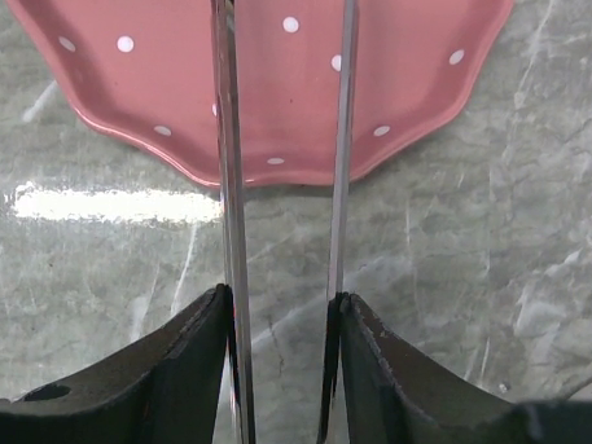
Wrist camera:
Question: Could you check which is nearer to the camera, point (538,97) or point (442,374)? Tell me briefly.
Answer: Should be point (442,374).

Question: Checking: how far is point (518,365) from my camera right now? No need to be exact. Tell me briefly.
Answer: 22 cm from the camera.

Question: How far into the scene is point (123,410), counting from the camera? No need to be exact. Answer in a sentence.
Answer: Its depth is about 7 cm.

